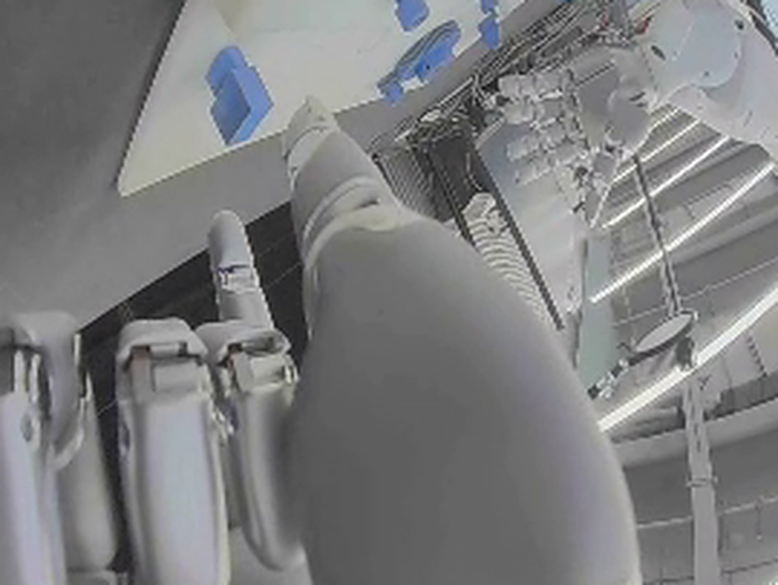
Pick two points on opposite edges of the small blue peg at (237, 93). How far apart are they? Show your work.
Real span ≈ 2.0 cm
Endpoints: (212, 106), (261, 81)
Span in the image = √((261 − 212)² + (106 − 81)²) = 55 px
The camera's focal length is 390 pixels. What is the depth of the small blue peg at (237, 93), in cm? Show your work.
Distance = focal length × real span / span in the image = 390 × 2.0 / 55 = 14.2 cm
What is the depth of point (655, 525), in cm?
211.6
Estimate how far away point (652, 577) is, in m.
1.899
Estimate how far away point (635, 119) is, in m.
0.318
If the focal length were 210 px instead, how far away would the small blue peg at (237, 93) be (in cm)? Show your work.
Distance = focal length × real span / span in the image = 210 × 2.0 / 55 = 7.6 cm
